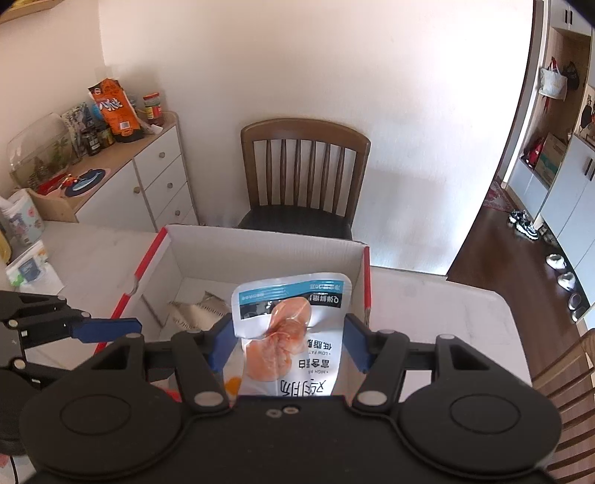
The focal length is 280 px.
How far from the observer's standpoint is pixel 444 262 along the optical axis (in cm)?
125.7

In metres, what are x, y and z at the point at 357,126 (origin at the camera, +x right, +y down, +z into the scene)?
(0.227, -0.447, 0.881)

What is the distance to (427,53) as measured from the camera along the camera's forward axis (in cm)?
63.2

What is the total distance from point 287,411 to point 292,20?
0.97 metres

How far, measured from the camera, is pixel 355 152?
35.29 inches

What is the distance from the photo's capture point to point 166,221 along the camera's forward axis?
1011mm

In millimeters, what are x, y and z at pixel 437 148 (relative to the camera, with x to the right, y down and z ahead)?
(537, -389, 867)

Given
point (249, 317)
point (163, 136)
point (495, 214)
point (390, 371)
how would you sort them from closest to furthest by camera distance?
point (390, 371) < point (249, 317) < point (163, 136) < point (495, 214)

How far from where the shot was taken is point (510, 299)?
4.366 feet

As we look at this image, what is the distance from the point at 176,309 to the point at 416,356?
1.043ft

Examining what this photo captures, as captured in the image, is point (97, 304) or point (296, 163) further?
point (296, 163)

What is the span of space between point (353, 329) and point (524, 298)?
1947 millimetres

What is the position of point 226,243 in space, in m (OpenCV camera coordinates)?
(-0.088, -0.014, 0.365)

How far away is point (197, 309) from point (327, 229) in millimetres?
754

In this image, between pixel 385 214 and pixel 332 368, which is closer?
pixel 332 368

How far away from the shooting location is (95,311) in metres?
0.37

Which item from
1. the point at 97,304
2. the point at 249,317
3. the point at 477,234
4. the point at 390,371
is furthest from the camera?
the point at 477,234

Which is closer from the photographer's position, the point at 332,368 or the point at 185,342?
the point at 185,342

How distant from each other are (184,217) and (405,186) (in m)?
0.94

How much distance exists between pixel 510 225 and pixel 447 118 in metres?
1.72

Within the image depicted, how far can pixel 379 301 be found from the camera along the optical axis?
406mm

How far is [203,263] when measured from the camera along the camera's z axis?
0.40m

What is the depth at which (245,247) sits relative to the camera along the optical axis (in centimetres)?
36.6
